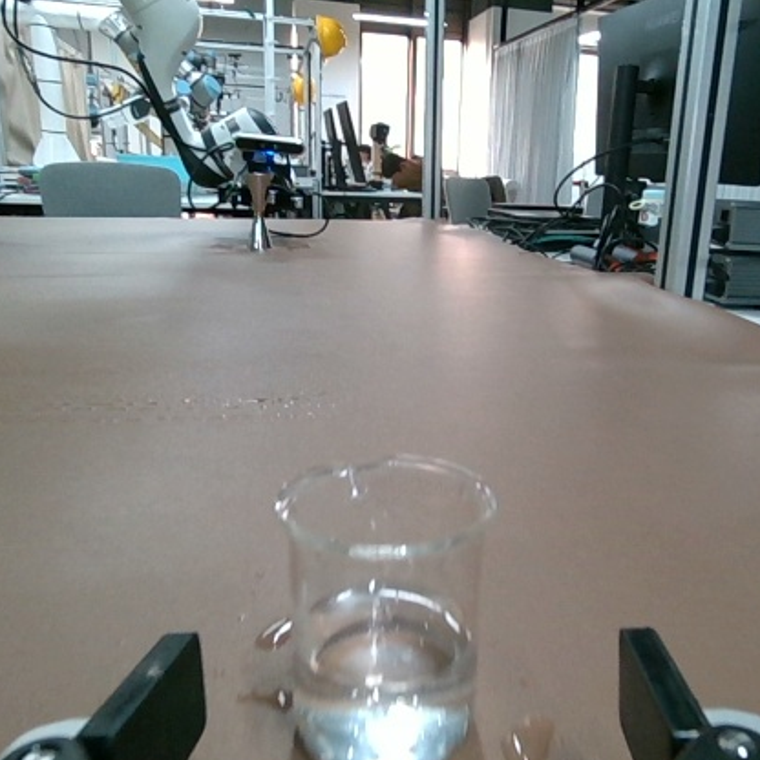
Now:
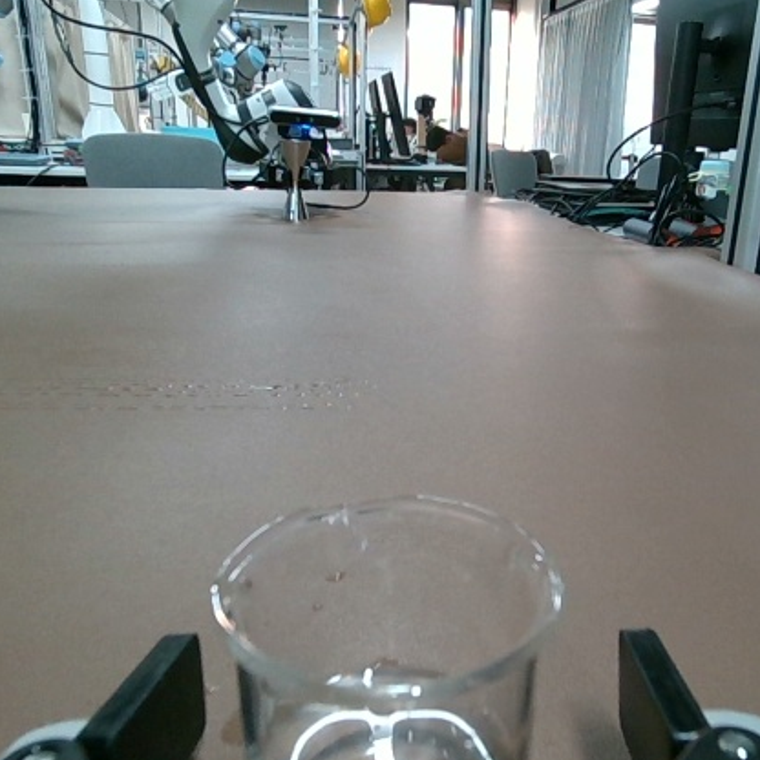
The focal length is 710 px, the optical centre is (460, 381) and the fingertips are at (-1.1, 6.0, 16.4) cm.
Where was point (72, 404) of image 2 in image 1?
[61, 419]
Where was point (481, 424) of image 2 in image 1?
[444, 427]
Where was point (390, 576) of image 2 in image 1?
[384, 512]
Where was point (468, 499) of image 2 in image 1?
[437, 458]
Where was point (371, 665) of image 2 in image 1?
[373, 578]
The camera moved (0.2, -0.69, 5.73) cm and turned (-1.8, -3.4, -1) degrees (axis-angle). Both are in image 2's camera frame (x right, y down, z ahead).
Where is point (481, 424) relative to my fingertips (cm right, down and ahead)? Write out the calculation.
Same point in image 1: (444, 427)
Lens distortion: small, but the shift is too small to rely on once the turn is undone
Estimated depth ≈ 32.0 cm
Right of the camera = (x − centre x) × depth ÷ focal length = (481 − 460) × 32.0 ÷ 710 = 0.9 cm
Down from the camera = (y − centre y) × depth ÷ focal length = (424 − 381) × 32.0 ÷ 710 = 1.9 cm
From the fingertips = (right, down, depth) − fingertips = (0.9, 1.9, 32.0) − (-1.1, 6.0, 16.4) = (2.0, -4.1, 15.6) cm
Would closing now pinch that exact spot? no
